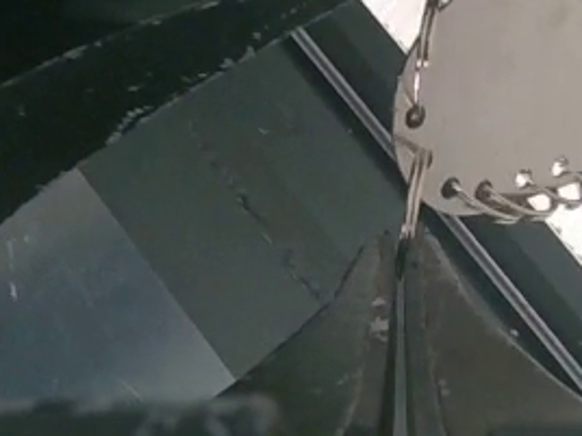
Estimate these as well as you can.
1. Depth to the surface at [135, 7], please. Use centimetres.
Approx. 13.2 centimetres
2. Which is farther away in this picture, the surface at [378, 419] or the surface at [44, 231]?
The surface at [44, 231]
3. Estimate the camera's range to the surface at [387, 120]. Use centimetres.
Approx. 30.8 centimetres
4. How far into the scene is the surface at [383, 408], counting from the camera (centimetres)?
Approx. 7.9 centimetres
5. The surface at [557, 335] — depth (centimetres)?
Approx. 29.5 centimetres
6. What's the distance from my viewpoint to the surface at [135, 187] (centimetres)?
Approx. 38.7 centimetres
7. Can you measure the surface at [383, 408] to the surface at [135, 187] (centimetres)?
Approx. 31.9 centimetres
